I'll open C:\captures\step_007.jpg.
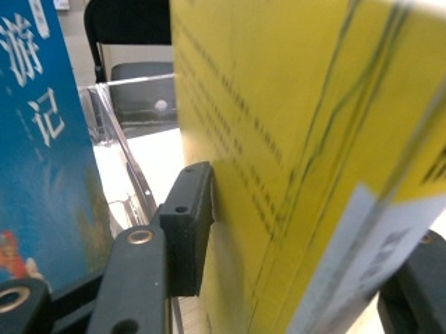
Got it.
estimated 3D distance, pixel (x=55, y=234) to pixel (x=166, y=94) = 12.3 cm.
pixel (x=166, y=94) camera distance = 21.9 cm.
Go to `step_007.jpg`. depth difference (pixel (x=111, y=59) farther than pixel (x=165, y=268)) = 113.5 cm.
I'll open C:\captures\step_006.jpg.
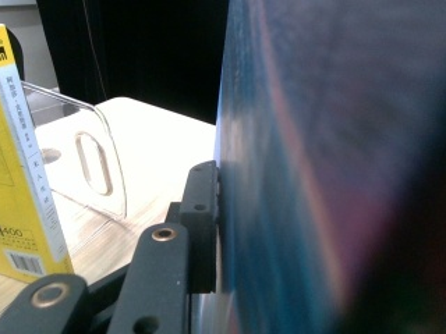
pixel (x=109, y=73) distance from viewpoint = 151.2 cm.
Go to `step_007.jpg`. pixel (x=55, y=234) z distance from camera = 13.5 cm.
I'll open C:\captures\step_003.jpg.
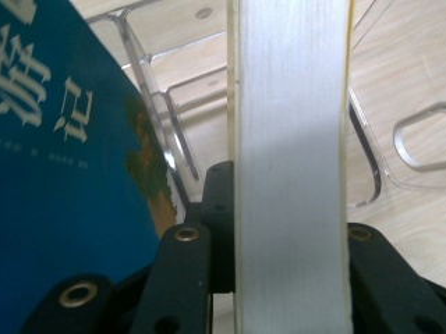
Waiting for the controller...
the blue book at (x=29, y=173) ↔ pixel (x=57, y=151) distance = 1.8 cm.
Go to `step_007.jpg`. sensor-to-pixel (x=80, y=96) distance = 19.1 cm.
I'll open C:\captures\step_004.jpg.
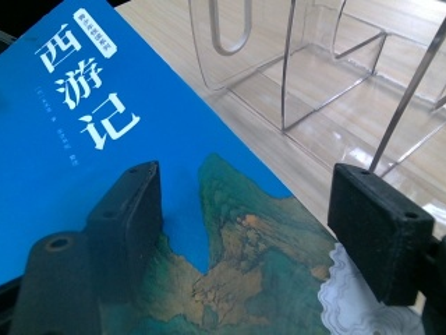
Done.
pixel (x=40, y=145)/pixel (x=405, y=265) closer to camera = Pixel (x=405, y=265).
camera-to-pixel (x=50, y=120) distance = 14.5 cm.
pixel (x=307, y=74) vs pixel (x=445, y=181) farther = Pixel (x=307, y=74).
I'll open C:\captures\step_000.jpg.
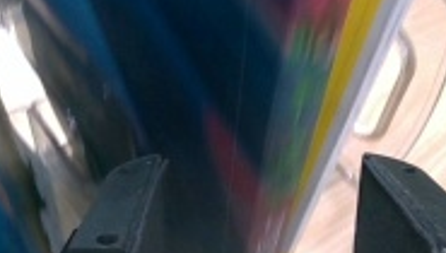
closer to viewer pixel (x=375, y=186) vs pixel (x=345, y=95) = Pixel (x=375, y=186).
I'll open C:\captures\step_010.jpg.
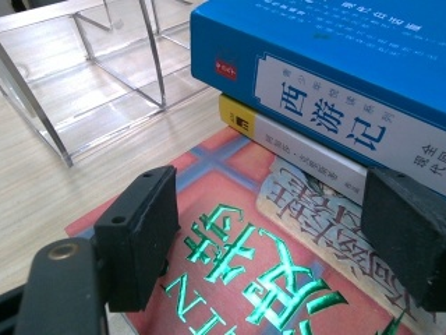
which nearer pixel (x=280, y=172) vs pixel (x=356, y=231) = Pixel (x=356, y=231).
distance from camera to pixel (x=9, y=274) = 15.4 cm.
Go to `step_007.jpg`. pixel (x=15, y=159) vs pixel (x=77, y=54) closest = Pixel (x=15, y=159).
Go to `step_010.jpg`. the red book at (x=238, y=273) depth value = 9.4 cm.
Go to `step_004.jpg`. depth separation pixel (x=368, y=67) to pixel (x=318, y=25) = 5.2 cm.
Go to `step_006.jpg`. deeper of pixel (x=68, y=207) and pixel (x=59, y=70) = Pixel (x=59, y=70).
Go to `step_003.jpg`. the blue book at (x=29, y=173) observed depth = 9.5 cm.
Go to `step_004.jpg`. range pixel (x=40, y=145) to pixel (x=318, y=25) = 32.7 cm.
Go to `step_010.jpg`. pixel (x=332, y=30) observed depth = 10.7 cm.
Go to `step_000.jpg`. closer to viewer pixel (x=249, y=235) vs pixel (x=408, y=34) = Pixel (x=249, y=235).
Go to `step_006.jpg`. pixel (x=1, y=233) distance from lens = 24.2 cm.
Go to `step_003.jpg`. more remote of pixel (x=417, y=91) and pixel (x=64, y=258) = Pixel (x=417, y=91).
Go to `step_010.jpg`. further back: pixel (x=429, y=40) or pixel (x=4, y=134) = Pixel (x=4, y=134).
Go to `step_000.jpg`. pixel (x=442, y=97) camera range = 41.5 cm.
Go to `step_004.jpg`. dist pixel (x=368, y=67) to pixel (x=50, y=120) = 28.4 cm.
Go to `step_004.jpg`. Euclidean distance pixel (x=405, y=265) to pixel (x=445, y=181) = 19.0 cm.
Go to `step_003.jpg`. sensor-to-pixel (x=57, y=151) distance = 11.2 cm.
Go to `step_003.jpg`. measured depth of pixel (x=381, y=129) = 27.9 cm.
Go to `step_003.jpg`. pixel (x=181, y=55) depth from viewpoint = 27.8 cm.
